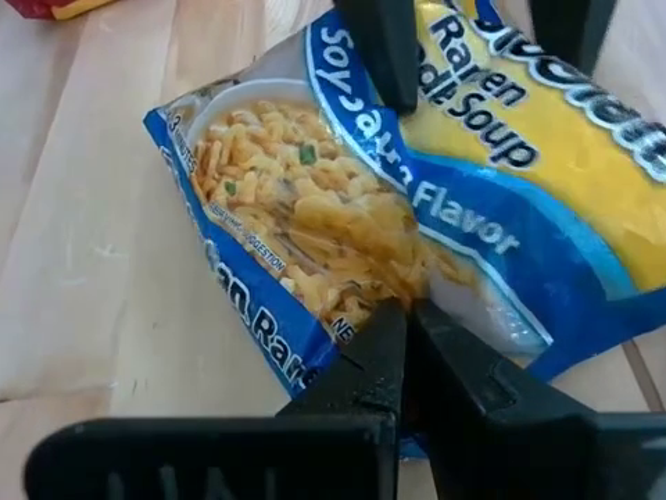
estimated 3D distance, the surface at [414, 120] to the surface at [665, 300] (cm) ... 6.2
estimated 3D distance, the surface at [6, 409] to the surface at [447, 377] (cm) ... 10.9
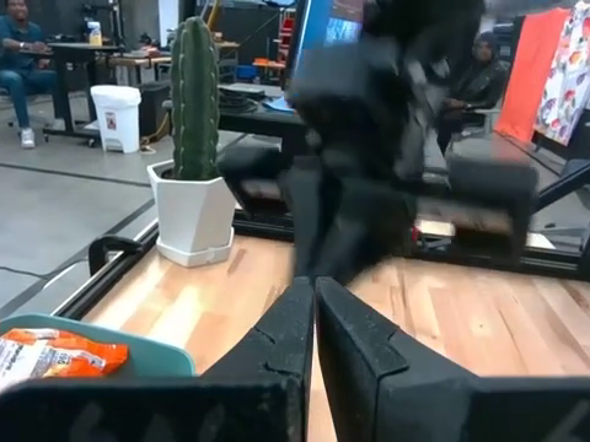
estimated 3D distance, the surface at [585, 273] to the surface at [33, 43] (cm) ... 438.2
estimated 3D distance, the surface at [12, 225] to the surface at [62, 157] (cm) ... 140.9
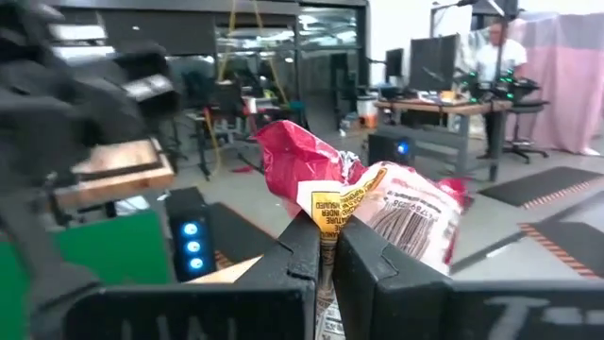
estimated 3D distance, the surface at [466, 78] to the surface at [42, 76] (cm) ... 362.7
estimated 3D distance, the surface at [154, 233] to the surface at [327, 90] (cm) ... 405.1
